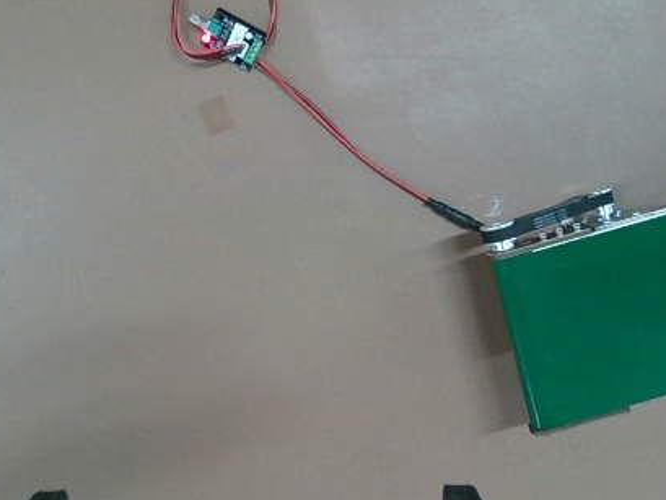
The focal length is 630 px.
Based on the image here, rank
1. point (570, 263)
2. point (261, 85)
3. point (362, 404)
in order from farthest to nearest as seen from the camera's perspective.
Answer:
point (362, 404) → point (261, 85) → point (570, 263)

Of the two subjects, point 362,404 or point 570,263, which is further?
point 362,404

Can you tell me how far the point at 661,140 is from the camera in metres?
0.578

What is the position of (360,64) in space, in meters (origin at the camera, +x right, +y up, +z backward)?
(0.023, 0.161, -0.552)

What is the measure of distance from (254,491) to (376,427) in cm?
13.0

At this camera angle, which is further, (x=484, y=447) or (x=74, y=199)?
(x=484, y=447)

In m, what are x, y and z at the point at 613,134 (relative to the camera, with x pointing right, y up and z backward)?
(0.248, 0.103, -0.574)

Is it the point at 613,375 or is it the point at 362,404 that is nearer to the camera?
the point at 613,375

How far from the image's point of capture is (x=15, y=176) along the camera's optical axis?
53.9 centimetres

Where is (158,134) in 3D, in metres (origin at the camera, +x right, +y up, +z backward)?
(-0.152, 0.101, -0.545)

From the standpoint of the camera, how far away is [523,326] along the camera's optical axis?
51.8 cm

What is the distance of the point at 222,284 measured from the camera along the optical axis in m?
0.562

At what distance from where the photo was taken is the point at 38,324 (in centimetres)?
55.3

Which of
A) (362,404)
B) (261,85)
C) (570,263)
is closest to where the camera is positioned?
(570,263)

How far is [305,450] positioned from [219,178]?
263mm

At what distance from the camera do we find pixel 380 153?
561mm

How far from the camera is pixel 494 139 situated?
0.567m

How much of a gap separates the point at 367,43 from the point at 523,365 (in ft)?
0.992

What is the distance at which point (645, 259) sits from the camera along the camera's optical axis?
1.697ft

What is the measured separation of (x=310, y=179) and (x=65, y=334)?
0.855ft

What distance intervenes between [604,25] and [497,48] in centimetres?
9.6

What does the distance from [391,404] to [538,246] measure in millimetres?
197

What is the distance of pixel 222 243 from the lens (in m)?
0.559
